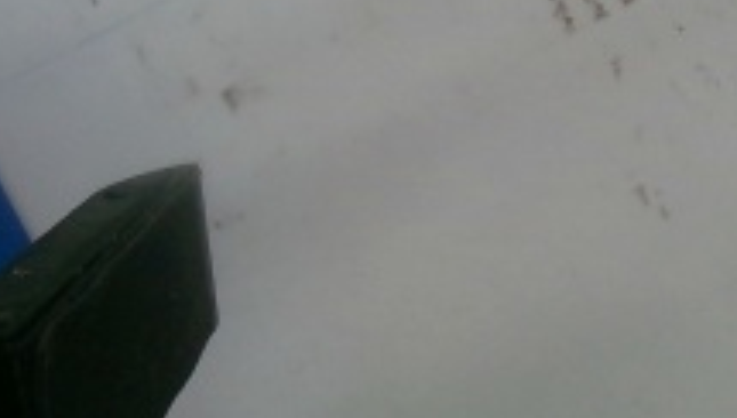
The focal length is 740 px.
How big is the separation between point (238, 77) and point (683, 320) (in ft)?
0.571

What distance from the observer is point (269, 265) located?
0.256 meters

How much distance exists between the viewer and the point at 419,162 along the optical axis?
253 millimetres

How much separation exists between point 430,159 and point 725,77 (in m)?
0.109

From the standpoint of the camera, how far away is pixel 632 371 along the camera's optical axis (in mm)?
250

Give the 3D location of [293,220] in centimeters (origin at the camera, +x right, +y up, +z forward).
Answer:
(-2.5, -0.4, 25.5)

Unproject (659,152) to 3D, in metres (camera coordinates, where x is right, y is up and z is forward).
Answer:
(0.102, 0.019, 0.249)

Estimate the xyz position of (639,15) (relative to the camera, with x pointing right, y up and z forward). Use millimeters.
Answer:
(95, 68, 249)

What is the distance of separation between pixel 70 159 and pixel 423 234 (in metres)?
0.120

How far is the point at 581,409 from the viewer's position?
9.89 inches

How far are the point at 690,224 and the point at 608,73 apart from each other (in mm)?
60

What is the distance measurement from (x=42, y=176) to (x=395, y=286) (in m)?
0.123

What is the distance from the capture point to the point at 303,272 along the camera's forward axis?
0.255m

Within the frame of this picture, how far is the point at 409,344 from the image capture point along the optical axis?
0.832 ft

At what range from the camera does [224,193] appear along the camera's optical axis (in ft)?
0.841

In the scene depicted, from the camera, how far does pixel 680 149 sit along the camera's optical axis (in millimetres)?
248

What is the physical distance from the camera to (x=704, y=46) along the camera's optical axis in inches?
9.75

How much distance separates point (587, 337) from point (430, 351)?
0.054 metres
